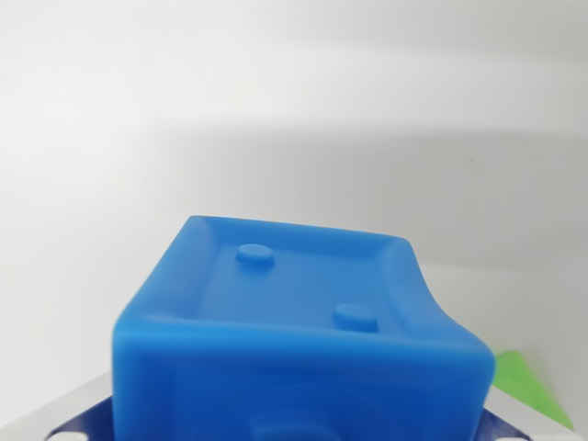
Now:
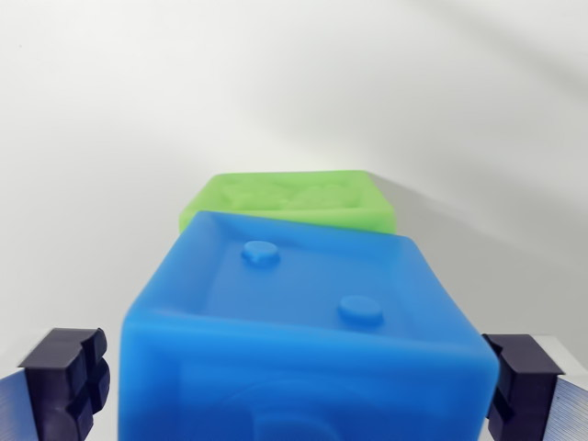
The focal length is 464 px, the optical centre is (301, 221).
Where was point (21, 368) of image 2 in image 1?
out of view
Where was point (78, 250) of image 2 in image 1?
out of view
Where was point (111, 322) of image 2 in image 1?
out of view
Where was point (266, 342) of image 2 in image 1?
moved
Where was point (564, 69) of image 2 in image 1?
out of view
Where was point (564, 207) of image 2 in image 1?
out of view
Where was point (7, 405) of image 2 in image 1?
out of view
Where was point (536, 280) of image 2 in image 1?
out of view
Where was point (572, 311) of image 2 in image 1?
out of view
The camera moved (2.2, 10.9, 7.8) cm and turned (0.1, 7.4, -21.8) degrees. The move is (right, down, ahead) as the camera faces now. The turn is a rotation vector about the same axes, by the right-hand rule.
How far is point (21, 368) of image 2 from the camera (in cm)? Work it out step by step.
In image 1: out of view, so can't triangulate
Depth by eye ≈ 8.5 cm
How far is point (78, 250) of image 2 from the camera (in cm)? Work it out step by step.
In image 1: out of view, so can't triangulate
Depth by eye ≈ 16.4 cm
